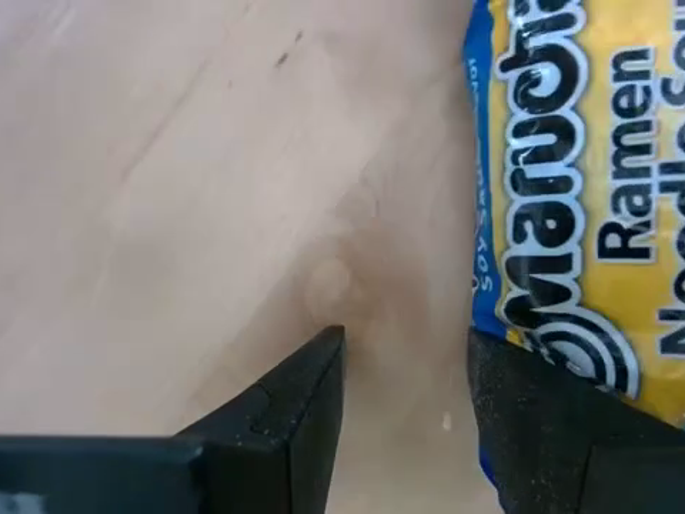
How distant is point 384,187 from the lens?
119 millimetres

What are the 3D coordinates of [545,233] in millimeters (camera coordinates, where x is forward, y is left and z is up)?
(87, -39, 5)

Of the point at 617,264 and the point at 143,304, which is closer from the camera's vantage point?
the point at 617,264

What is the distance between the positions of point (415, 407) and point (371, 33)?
3.85 inches

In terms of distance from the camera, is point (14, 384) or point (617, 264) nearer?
point (617, 264)

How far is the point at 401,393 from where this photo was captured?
11.4cm

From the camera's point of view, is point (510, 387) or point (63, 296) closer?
point (510, 387)

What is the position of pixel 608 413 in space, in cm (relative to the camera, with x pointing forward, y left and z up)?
(6.3, -3.7, -2.2)

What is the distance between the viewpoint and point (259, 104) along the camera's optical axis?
120 millimetres

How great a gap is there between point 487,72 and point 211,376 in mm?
93

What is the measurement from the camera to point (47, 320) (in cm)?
11.3

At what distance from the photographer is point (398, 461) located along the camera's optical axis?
0.367 feet

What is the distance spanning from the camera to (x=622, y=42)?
0.08 meters

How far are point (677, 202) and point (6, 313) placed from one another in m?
0.15

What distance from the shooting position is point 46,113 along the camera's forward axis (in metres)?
0.12

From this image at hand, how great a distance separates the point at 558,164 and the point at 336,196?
5.4cm

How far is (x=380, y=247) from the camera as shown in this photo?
0.384 feet

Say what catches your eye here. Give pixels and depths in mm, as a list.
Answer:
- packet (630, 214): 81 mm
